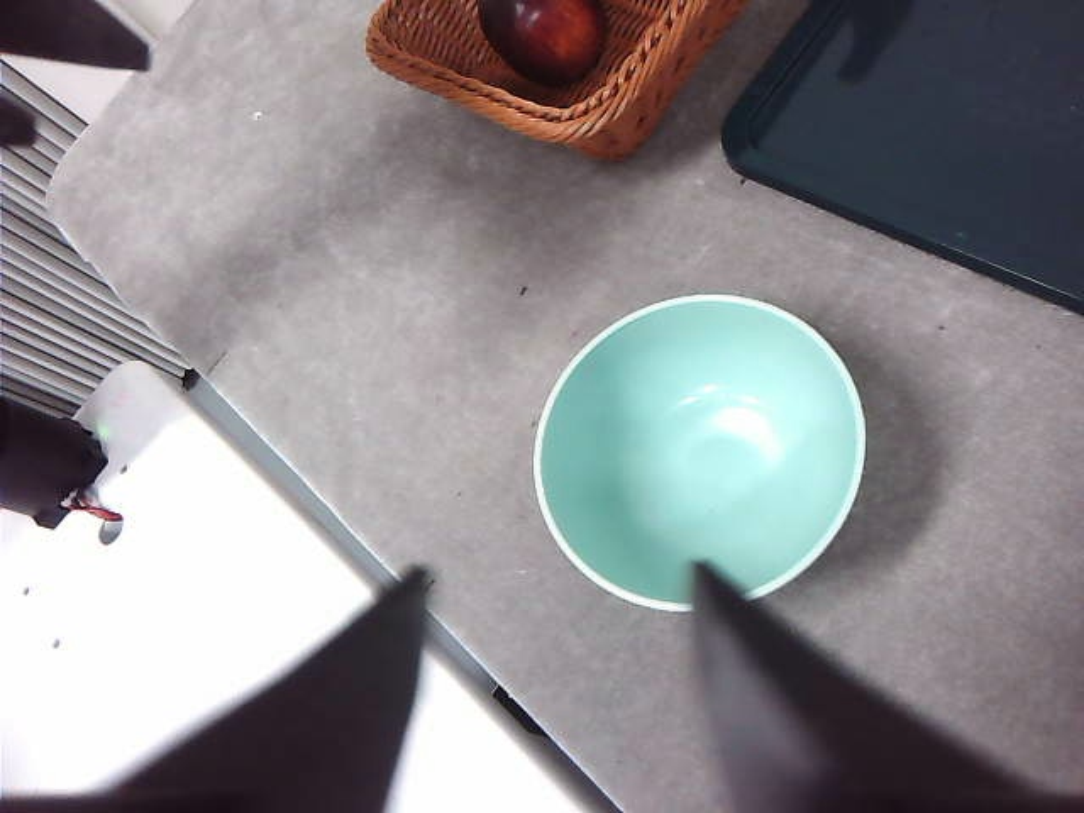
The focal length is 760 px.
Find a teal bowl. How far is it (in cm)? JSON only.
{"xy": [702, 439], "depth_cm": 32.9}
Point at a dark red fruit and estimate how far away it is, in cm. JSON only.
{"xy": [547, 38], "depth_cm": 39.8}
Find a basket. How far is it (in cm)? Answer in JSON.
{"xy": [427, 43], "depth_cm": 44.8}
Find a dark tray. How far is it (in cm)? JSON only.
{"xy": [923, 119], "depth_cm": 34.2}
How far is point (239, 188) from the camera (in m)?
0.54
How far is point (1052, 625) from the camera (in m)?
0.26
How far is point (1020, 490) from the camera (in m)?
0.28
